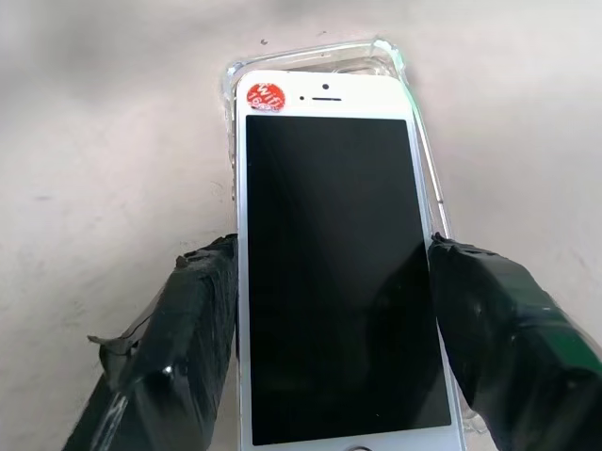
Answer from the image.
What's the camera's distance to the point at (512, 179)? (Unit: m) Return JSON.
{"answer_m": 0.122}
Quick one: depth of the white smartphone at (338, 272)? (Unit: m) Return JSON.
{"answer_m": 0.097}
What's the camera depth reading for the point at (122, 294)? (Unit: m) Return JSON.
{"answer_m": 0.101}
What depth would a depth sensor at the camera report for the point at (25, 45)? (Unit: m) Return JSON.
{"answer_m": 0.117}
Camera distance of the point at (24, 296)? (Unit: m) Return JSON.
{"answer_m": 0.099}
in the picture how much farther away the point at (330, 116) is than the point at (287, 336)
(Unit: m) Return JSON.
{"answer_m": 0.023}
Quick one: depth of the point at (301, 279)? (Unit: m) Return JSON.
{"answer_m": 0.095}
